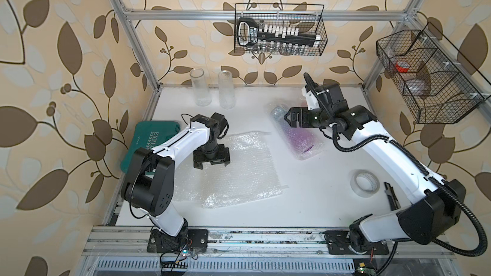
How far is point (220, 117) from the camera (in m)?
0.759
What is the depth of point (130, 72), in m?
1.042
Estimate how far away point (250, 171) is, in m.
0.916
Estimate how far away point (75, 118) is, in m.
0.707
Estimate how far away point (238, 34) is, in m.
0.871
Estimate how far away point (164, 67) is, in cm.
118.4
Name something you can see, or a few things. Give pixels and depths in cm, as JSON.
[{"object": "clear ribbed glass vase", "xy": [227, 97], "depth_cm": 109.2}, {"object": "black socket set holder", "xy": [249, 31], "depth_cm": 85.4}]
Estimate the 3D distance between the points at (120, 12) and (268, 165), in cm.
89.0
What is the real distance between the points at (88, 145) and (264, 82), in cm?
85.5
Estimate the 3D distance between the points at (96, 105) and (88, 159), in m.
0.189
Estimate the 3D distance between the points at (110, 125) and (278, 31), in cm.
75.6
